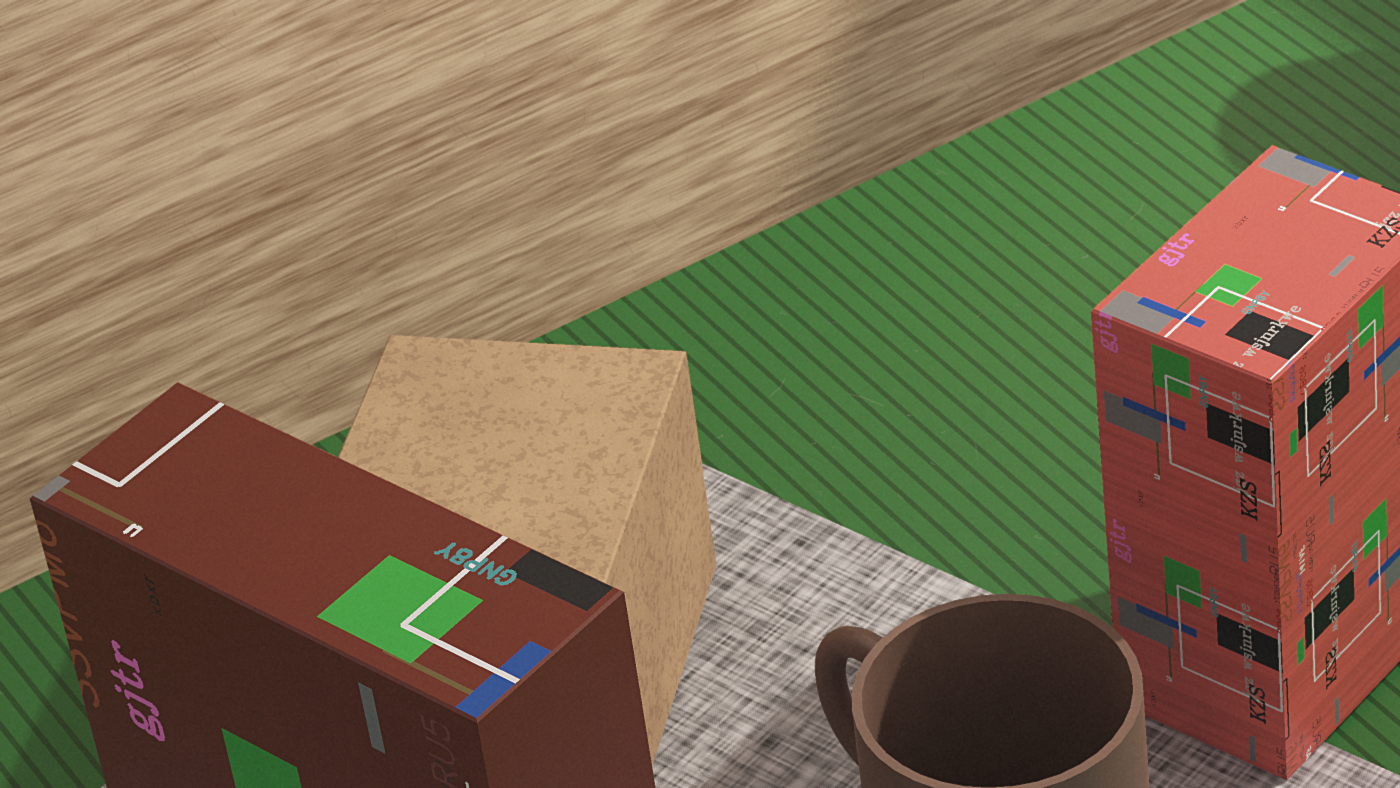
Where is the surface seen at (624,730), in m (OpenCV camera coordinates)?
(-0.020, 0.091, 1.229)

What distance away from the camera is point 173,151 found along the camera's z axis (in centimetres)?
180.8

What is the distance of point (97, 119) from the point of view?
1779 millimetres

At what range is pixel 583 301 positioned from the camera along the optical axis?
197.0 cm

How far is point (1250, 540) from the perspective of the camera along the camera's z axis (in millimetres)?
1375

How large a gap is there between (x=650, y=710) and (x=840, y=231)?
281mm

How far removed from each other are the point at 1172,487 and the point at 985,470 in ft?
0.613

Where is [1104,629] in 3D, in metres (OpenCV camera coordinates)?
(0.122, 0.071, 1.366)

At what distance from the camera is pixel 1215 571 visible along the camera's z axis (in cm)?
139.5

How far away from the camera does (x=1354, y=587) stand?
142.1cm

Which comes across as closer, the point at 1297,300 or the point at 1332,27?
the point at 1297,300

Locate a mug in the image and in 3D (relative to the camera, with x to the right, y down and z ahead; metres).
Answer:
[988,698], at (0.090, 0.095, 1.407)

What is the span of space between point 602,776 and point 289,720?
0.287 ft

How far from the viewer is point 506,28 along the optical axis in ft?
6.133

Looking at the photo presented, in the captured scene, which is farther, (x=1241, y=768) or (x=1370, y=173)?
(x=1370, y=173)

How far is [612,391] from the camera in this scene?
1.467 meters

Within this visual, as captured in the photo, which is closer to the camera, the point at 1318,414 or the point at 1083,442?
the point at 1318,414

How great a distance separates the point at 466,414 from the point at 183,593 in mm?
244
